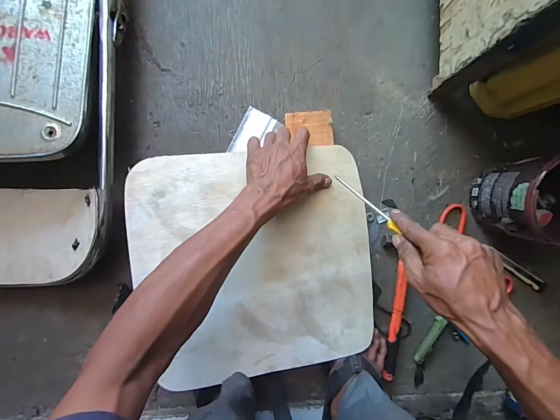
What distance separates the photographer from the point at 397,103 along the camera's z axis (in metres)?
0.547

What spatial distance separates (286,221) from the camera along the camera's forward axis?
1.639 ft

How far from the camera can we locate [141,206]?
1.485 feet

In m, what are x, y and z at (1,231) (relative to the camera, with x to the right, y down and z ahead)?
(-0.473, 0.036, 0.517)

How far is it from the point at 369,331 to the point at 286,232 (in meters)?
0.230

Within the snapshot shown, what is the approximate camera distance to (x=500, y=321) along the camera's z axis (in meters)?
0.298

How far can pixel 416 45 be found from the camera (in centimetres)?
53.9

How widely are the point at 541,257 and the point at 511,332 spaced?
0.398m

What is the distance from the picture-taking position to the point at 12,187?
0.508 metres

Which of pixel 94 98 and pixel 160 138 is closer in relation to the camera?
pixel 94 98

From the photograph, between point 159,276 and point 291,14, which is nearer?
point 159,276

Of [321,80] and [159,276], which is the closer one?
[159,276]

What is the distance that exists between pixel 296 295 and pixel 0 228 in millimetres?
515

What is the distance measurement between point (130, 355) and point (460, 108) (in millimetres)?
612

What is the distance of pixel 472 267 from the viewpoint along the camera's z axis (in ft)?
1.026

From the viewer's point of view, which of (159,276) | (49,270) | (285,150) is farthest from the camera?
(49,270)

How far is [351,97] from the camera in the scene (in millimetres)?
544

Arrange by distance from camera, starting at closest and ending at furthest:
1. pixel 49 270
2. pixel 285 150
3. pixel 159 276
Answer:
pixel 159 276 → pixel 285 150 → pixel 49 270

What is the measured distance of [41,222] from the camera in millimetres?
512

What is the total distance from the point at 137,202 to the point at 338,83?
0.390 m

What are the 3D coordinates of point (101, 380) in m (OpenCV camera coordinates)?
(-0.148, 0.141, 0.252)

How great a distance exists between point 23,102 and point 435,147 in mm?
675

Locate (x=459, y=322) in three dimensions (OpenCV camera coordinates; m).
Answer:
(0.183, 0.115, 0.311)
